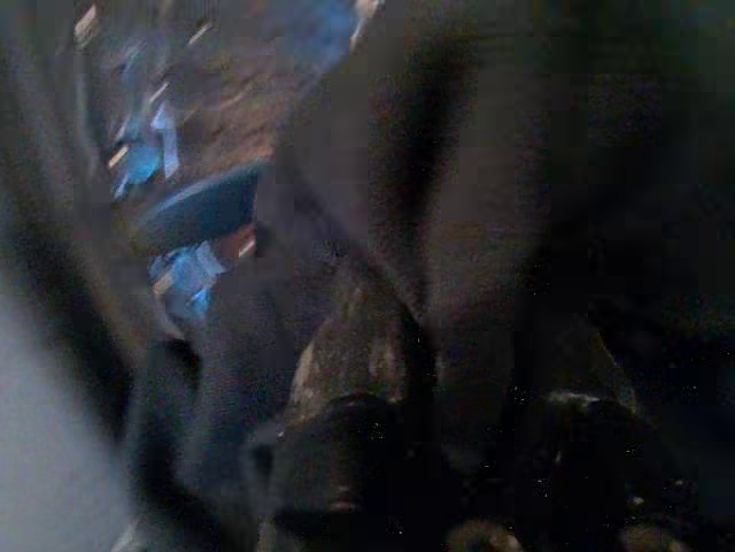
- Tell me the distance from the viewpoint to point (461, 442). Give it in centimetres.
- 6.1 centimetres
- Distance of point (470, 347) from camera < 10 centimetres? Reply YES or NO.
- YES
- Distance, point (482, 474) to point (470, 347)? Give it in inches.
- 0.7 inches
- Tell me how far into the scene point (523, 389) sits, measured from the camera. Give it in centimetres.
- 6.0 centimetres
